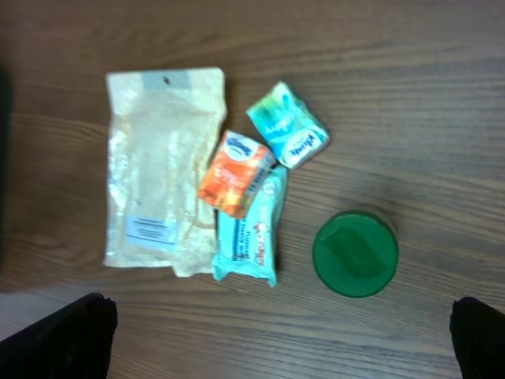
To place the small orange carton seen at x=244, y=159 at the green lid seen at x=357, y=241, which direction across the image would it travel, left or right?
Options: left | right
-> right
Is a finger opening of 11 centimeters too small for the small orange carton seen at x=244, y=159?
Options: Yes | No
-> No
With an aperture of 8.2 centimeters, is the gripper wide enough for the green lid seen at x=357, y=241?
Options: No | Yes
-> Yes
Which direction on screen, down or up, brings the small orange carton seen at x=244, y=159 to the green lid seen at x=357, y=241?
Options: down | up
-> down
